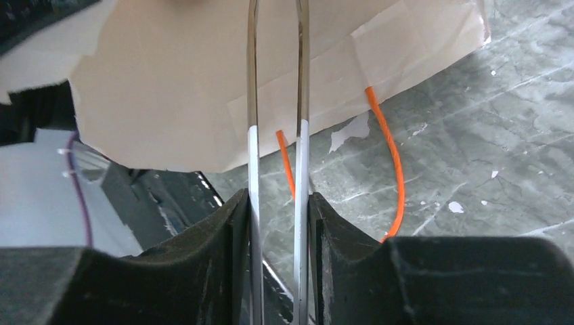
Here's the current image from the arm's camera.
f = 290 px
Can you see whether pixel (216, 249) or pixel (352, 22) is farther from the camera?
Pixel (352, 22)

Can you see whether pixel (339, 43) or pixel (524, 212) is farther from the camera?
Pixel (339, 43)

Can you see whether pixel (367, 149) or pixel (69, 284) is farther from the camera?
Pixel (367, 149)

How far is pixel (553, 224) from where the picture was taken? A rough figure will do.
16 centimetres

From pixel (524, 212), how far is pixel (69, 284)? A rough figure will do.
20 centimetres

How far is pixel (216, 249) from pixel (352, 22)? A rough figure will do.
19 centimetres

